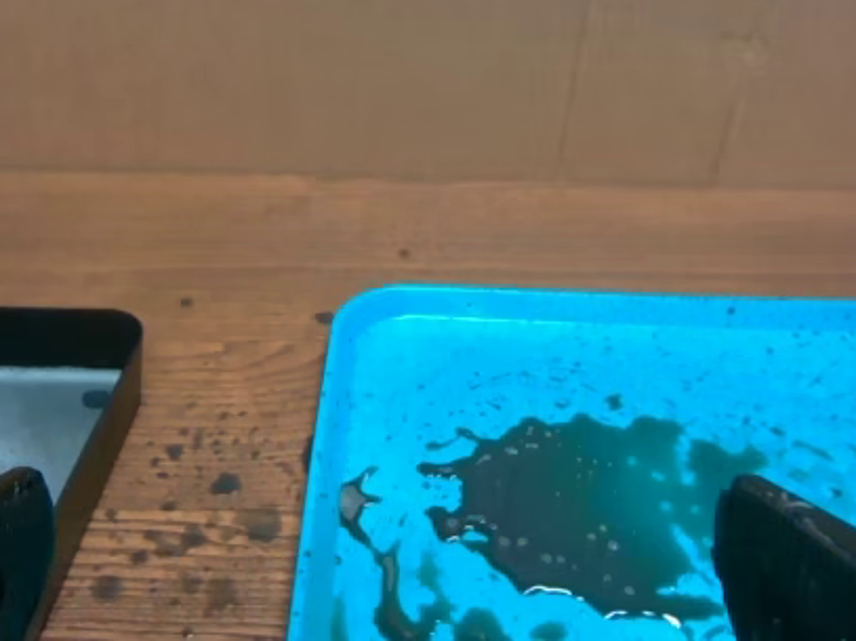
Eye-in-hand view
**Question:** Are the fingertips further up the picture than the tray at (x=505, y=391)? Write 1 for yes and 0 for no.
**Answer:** 0

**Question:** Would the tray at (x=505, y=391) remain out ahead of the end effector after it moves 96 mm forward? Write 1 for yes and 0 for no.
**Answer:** 1

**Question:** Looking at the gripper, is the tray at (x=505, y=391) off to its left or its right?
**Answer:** Right

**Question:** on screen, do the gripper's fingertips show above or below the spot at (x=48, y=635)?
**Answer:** Above

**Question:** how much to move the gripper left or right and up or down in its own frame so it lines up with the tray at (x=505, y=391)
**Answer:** Right by 64 mm / down by 147 mm

